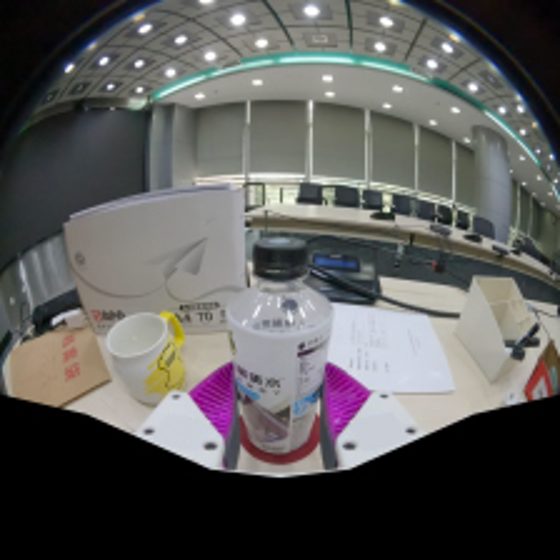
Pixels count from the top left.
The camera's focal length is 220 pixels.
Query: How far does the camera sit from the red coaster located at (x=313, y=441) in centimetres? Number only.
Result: 17.5
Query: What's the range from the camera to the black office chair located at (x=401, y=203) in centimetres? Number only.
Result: 412.9
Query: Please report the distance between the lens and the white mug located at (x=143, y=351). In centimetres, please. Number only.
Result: 23.6
